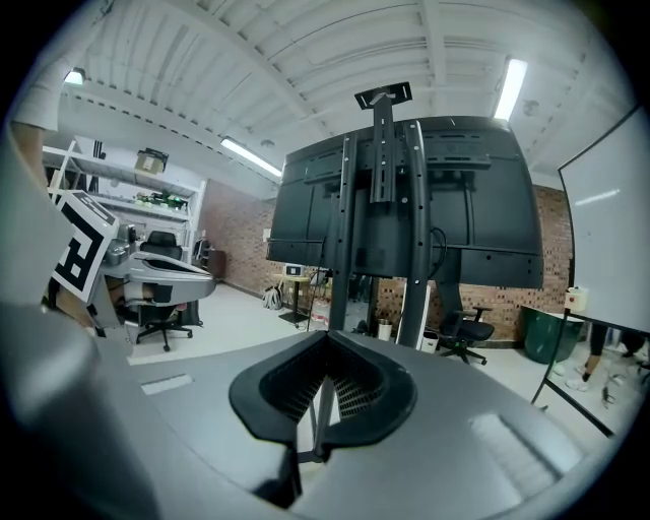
Of the surface at (238, 253) and the surface at (370, 238), nearest the camera position is the surface at (370, 238).
Of the surface at (412, 265) and the surface at (218, 250), nearest the camera position is the surface at (412, 265).
Of the surface at (213, 244) and the surface at (443, 349), nearest the camera position is the surface at (443, 349).
Measured from the camera, the surface at (274, 155) is two hundred twenty-two centimetres away.
Between the surface at (218, 250) and the surface at (274, 155), the distance is three hundred forty-two centimetres.
Going straight from the surface at (213, 244) to the surface at (443, 349) covers six hundred fifty-nine centimetres.
